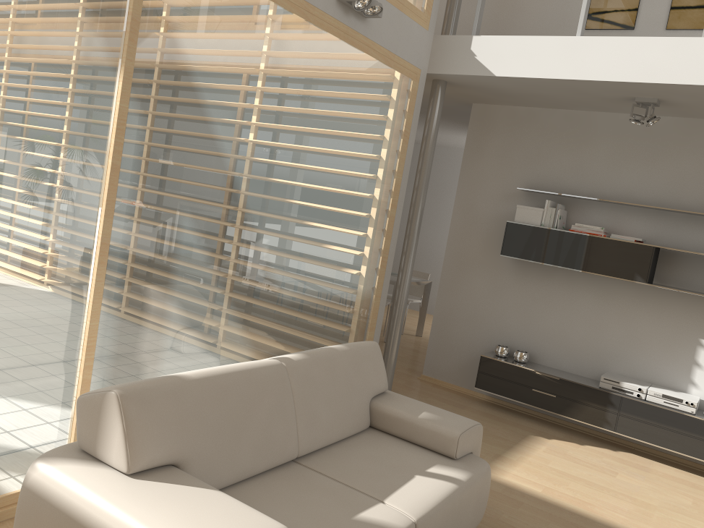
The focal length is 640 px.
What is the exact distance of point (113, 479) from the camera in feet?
6.92

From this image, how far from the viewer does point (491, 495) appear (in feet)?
12.7

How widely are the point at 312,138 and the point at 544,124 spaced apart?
2.60 metres

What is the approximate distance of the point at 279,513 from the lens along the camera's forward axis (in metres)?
2.37

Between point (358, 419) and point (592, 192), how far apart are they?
10.8 feet

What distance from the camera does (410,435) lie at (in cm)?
330

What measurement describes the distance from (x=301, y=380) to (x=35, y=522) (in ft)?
3.93

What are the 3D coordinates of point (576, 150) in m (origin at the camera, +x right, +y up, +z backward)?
(1.94, 0.98, -5.54)

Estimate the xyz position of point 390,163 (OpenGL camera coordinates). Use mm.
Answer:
(296, 767, -4909)

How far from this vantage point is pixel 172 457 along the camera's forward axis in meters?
2.26

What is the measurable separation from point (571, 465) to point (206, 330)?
9.27 feet

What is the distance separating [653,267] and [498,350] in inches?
57.4

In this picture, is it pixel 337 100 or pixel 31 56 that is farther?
pixel 337 100

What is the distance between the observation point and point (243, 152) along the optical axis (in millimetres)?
3550

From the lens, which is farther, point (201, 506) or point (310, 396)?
point (310, 396)

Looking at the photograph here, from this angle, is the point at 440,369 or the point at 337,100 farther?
the point at 440,369

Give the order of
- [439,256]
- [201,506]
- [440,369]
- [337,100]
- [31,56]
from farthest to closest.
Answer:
[439,256]
[440,369]
[337,100]
[31,56]
[201,506]

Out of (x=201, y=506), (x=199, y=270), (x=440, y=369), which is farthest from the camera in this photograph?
(x=440, y=369)

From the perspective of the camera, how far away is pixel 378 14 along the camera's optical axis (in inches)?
163

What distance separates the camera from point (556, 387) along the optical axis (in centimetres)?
532

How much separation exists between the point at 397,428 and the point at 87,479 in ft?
5.45

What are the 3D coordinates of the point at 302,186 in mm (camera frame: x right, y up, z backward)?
(-313, 487, -4049)

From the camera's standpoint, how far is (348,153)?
4.41 meters
